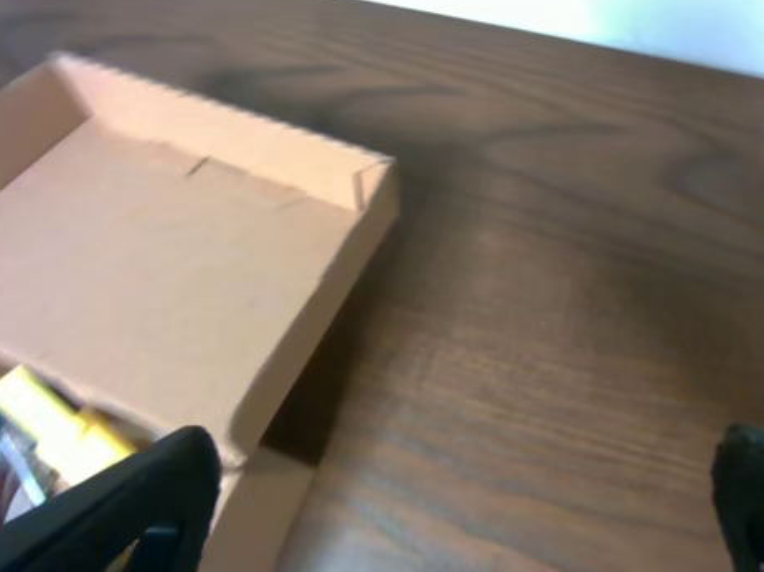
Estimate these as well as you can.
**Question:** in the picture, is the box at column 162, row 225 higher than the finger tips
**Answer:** yes

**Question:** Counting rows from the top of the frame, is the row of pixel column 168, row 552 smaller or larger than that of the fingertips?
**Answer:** larger

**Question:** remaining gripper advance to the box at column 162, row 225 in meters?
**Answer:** approximately 0.169 m

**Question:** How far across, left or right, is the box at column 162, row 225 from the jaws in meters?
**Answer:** left: 0.144 m

